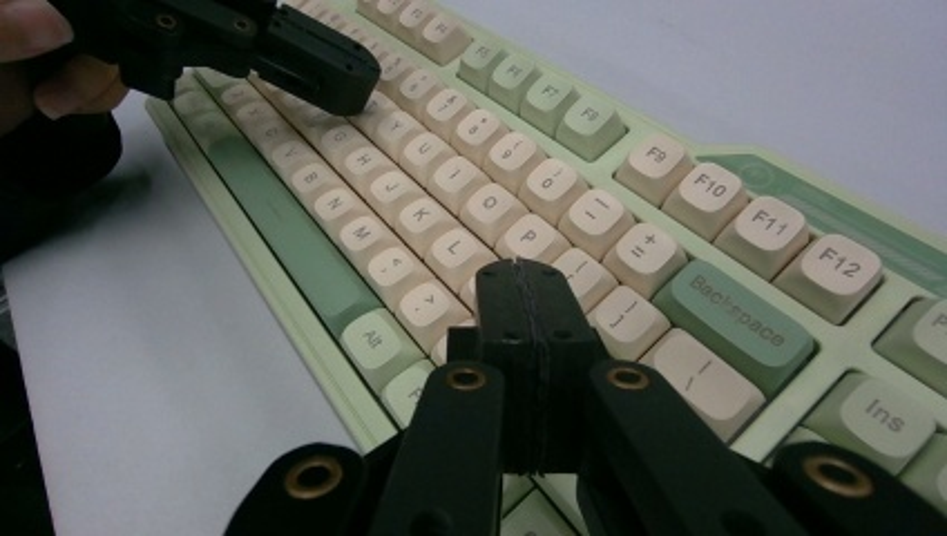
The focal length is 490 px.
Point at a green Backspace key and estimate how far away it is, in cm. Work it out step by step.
Position in the image: (735, 311)
Edge pixels: (715, 349), (756, 296)
Apparent size = sqrt((756 - 715)^2 + (349 - 296)^2) = 67 px
Actual size ≈ 1.7 cm
Distance from the camera = focal length * actual size / apparent size = 490 * 1.7 / 67 = 12.4 cm
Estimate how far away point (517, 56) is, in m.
0.18
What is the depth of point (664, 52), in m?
0.23
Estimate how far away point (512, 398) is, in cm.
7.5
